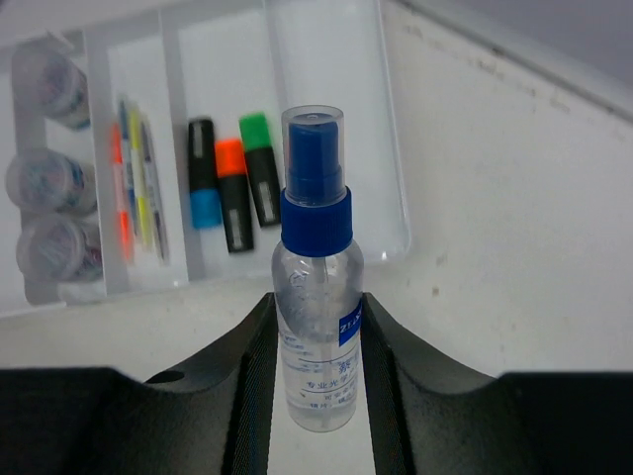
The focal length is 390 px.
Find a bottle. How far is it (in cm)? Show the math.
Location: (317, 257)
Edge pixels: (272, 269), (362, 269)
Apparent size = 362 - 272 = 90 px
Actual size ≈ 3.2 cm
Distance = focal length * actual size / apparent size = 390 * 3.2 / 90 = 13.9 cm
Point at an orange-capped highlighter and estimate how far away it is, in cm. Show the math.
Location: (229, 150)
Edge pixels: (227, 140), (242, 252)
Apparent size = sqrt((242 - 227)^2 + (252 - 140)^2) = 113 px
Actual size ≈ 10.4 cm
Distance = focal length * actual size / apparent size = 390 * 10.4 / 113 = 35.9 cm
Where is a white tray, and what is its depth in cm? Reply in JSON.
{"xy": [231, 58], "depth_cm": 38.0}
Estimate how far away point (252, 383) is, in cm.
9.1
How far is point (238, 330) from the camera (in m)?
0.104
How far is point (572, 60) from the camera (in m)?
0.336
